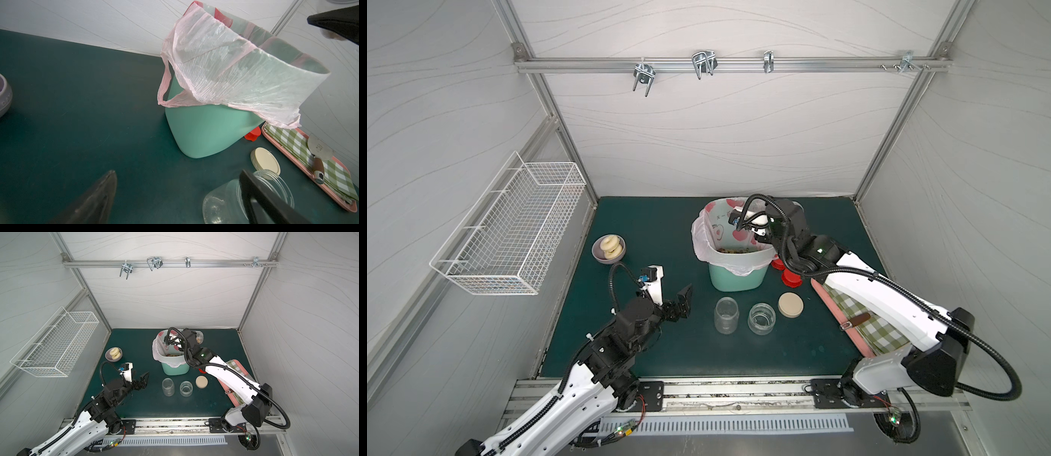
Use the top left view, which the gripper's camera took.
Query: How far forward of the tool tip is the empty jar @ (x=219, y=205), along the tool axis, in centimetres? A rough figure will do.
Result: around 9 centimetres
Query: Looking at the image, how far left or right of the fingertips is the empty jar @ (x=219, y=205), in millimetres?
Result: right: 88 millimetres
